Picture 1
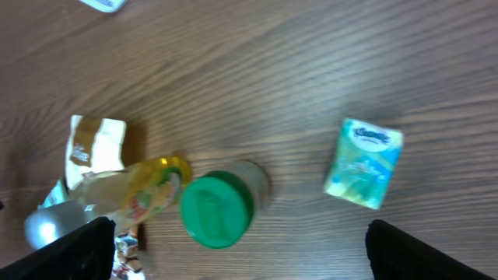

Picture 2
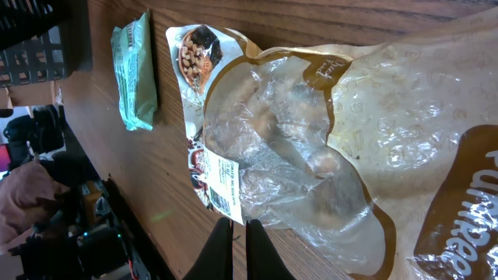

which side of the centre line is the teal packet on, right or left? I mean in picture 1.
Right
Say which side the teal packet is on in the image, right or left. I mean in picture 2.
Left
